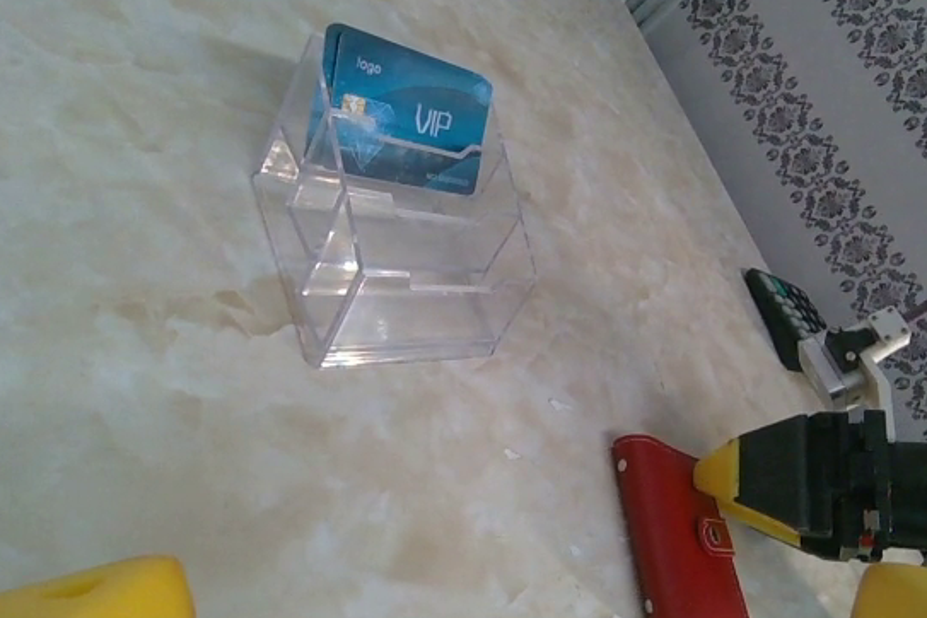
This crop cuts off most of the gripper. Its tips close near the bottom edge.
### How far to the side of the end effector does the blue VIP card seen at 412,113 lie?
Should be 4.9cm to the left.

### Lateral shift needed to align the end effector with the red card holder seen at 682,540?
Should be 8.3cm to the right.

### Robot self-check: advance 14cm in gripper direction; still short of the red card holder seen at 682,540?
Yes

### Determine the vertical component, in the gripper camera image, of the blue VIP card seen at 412,113's offset from the gripper's pointing line.
Target offset 3.5cm up.

### How far forward is the blue VIP card seen at 412,113, measured from the fingertips along where the gripper points?
24.4cm along the approach axis.

